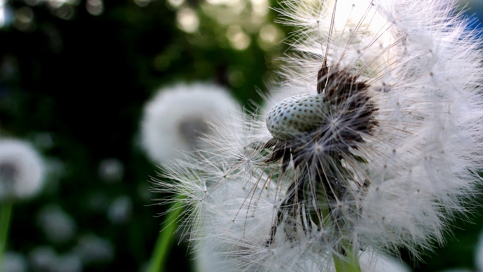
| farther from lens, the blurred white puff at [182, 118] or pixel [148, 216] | Pixel [148, 216]. |
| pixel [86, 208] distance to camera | 36.2 cm. |
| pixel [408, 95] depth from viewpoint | 16.2 cm. |
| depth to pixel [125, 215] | 35.4 cm. |
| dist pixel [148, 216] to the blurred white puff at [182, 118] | 9.6 cm. |
